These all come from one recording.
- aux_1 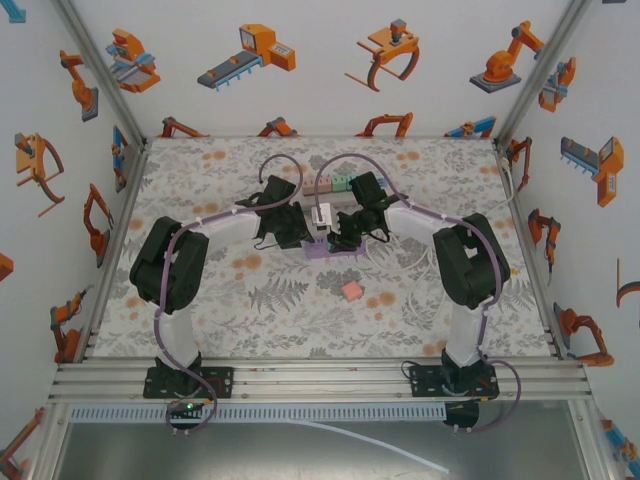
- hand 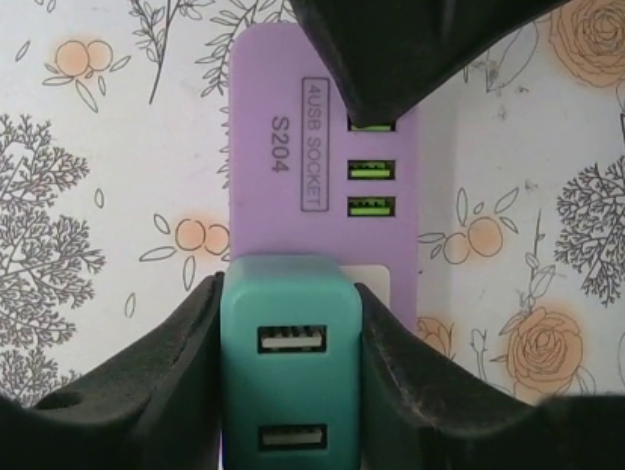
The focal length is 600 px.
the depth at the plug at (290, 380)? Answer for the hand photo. 116 millimeters
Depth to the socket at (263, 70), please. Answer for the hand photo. 151 millimeters
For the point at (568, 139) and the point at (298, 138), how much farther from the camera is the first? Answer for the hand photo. 37 millimeters
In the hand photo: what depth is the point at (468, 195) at 188 millimeters
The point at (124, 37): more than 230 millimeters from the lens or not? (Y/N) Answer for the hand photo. N
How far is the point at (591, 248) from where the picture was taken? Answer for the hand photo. 195 millimeters
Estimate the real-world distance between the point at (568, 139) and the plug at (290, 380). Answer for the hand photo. 128 millimeters
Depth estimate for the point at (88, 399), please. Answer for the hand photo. 74 millimeters
